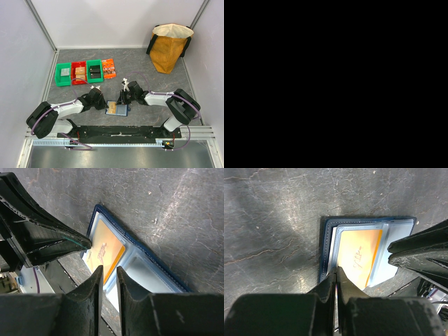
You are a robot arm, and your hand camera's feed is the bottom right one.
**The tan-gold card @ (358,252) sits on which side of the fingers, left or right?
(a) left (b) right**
b

